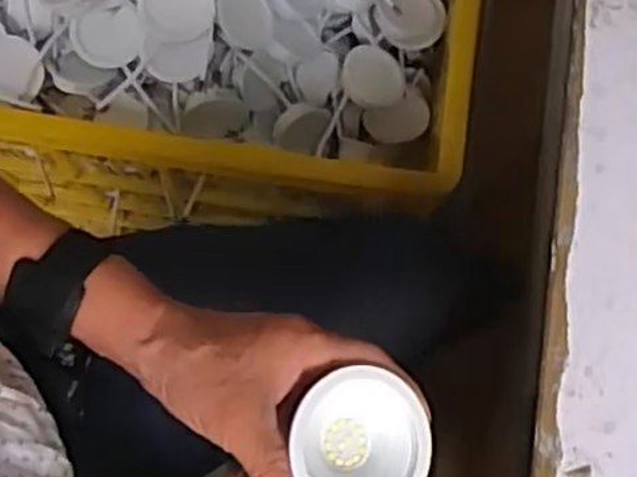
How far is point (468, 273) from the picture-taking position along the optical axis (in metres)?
1.178

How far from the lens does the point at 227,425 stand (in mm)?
393

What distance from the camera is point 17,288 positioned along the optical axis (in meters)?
0.404

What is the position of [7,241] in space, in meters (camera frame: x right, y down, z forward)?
(-0.149, 0.001, 0.408)

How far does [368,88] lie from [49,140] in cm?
34.8

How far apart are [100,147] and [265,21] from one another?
211 millimetres

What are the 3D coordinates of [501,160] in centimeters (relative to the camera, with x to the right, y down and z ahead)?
(24.3, -10.5, 117.2)

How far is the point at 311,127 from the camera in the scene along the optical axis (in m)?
0.936

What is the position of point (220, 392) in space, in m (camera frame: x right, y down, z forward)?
(-0.044, 0.069, 0.389)

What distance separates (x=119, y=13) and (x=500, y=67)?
555mm

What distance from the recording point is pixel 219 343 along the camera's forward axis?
0.398 meters

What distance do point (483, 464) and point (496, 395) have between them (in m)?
0.089

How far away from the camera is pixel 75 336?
411 mm

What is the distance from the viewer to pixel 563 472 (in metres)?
0.428

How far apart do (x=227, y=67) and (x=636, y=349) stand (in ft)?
1.846

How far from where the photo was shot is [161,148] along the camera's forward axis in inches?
32.61

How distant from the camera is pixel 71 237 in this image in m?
0.413
